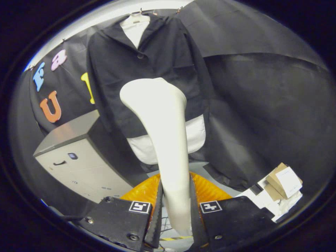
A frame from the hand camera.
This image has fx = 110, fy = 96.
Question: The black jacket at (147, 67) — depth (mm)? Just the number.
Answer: 332

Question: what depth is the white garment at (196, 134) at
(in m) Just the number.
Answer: 0.475

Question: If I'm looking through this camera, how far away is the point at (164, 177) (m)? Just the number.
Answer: 0.109

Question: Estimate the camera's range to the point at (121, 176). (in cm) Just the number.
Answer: 42.2

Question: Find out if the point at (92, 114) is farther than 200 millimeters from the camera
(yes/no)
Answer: yes

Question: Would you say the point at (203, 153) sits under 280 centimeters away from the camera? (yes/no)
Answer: yes

